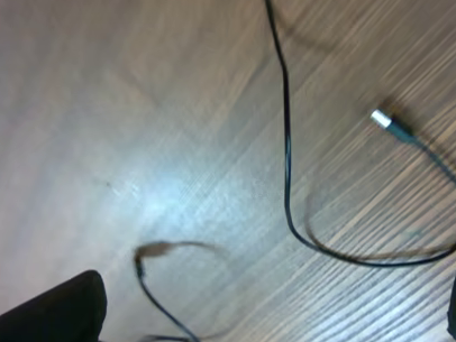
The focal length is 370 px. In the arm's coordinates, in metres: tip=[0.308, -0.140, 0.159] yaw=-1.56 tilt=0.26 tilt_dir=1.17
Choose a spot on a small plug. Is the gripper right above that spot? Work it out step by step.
Small plug: pixel (390, 123)
Going straight down, the gripper lands at: (342, 133)
Gap right in the image ≈ 0.030 m
Gap up in the image ≈ 0.010 m
Image right, in the arm's axes = (cos(yaw), sin(yaw)) = (cos(-1.56), sin(-1.56)) = (0.011, -1.000)
Image up, in the arm's axes = (-sin(yaw), cos(yaw)) = (1.000, 0.011)
Move = gap right * image right + gap up * image up = 0.030 * (0.011, -1.000) + 0.010 * (1.000, 0.011) = (0.010, -0.030) m
Target = tip + move = (0.308, -0.140) + (0.010, -0.030) = (0.318, -0.170) m
Length of the move = sqrt(0.010^2 + (-0.030)^2) = 0.032 m
Lined up (within 0.02 m)? 0.032 >= 0.02, so no
